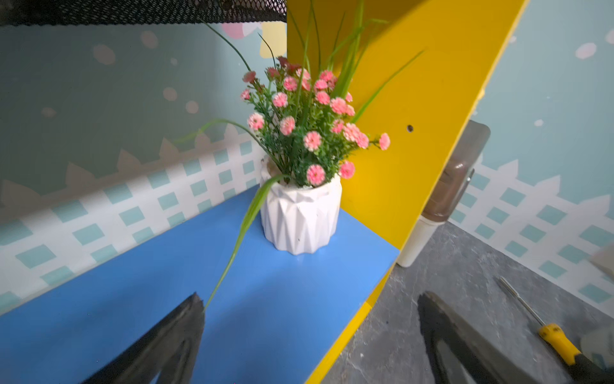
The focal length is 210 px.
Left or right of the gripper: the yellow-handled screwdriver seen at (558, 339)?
Right.
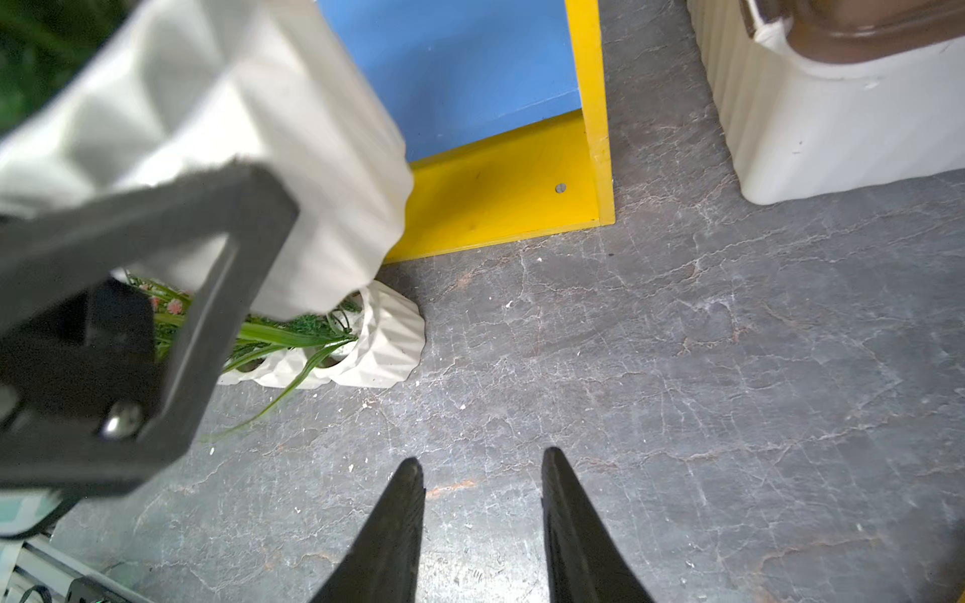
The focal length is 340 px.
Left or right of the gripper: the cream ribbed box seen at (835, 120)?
Right.
